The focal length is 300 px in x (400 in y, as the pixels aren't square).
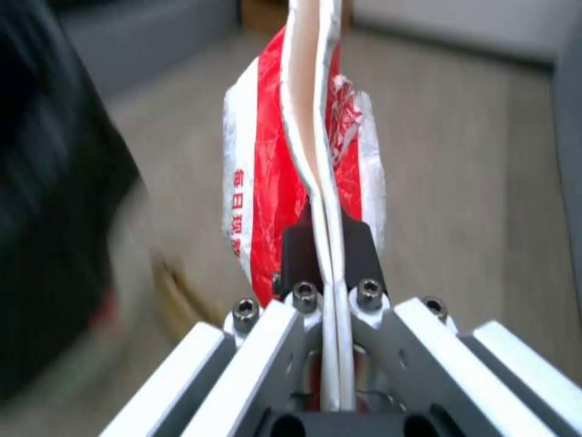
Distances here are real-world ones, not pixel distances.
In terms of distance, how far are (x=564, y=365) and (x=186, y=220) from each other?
25.14 inches

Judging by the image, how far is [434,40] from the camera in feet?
3.590

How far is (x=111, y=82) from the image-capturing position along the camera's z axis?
86.8 cm

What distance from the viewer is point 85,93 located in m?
0.261

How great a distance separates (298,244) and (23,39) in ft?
0.785

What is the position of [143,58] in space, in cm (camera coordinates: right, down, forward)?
(-49.0, -39.7, 96.9)

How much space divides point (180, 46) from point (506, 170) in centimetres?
101.5

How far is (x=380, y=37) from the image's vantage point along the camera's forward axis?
43.58 inches

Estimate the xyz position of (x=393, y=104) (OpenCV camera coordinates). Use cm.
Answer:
(28.7, -24.3, 83.3)

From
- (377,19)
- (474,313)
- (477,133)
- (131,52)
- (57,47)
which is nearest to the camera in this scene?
(57,47)

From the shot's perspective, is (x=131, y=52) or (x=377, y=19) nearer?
(x=131, y=52)

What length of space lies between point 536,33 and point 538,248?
876 mm

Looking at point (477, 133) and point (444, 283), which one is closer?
point (444, 283)

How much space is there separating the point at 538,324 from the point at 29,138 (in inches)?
25.99

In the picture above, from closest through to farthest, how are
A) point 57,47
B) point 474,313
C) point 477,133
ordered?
point 57,47 < point 474,313 < point 477,133

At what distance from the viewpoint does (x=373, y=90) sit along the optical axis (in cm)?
87.6

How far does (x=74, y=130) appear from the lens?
0.836 ft

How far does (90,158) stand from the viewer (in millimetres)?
273

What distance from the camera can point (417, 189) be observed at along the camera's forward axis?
0.638 meters

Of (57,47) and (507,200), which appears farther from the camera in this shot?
(507,200)

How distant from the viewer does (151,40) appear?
1.000m

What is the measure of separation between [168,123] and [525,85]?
1.060m

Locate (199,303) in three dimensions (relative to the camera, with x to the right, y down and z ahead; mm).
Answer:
(-138, 94, 441)
